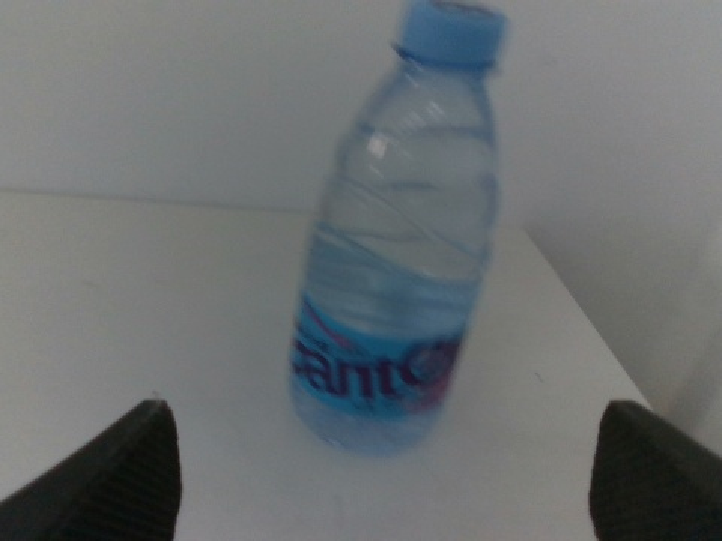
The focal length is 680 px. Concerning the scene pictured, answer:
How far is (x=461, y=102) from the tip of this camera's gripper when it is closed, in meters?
0.12

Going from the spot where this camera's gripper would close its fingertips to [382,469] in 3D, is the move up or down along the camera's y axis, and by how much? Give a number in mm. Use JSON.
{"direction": "down", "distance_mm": 47}

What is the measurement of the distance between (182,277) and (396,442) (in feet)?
0.50

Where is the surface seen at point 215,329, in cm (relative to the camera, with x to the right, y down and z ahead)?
(-6.9, 2.8, 32.2)

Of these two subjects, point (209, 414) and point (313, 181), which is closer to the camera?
point (209, 414)

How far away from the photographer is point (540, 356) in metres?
0.35

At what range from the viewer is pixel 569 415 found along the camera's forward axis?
1.035ft

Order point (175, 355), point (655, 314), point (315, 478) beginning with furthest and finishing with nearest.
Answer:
point (655, 314) > point (175, 355) > point (315, 478)

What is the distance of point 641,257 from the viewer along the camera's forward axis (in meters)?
0.51

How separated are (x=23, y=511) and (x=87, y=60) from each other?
13.55 inches

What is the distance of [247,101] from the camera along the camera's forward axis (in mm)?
399

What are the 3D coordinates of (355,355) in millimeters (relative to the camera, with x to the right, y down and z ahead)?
(-2, 30, 238)

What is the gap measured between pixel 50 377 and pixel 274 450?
0.10 m

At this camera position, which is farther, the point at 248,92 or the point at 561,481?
the point at 248,92

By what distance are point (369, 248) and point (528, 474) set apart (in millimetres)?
124

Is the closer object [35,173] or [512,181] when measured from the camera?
[35,173]

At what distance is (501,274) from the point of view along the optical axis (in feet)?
1.38

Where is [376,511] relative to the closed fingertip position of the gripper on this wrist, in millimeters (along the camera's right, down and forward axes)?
(1, 57, 130)

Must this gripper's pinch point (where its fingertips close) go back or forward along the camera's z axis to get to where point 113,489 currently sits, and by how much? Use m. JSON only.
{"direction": "back", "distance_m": 0.029}

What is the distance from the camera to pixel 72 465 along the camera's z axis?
0.297ft

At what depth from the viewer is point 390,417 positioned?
0.26 m

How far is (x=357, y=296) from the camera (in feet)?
0.75

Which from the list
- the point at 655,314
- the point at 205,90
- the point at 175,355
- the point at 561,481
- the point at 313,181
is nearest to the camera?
the point at 561,481

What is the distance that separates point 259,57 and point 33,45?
12.0cm

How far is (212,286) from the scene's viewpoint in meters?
0.35

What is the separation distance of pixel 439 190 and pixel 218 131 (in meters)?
0.23

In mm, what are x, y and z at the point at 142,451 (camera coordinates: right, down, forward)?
(-32, 26, 99)
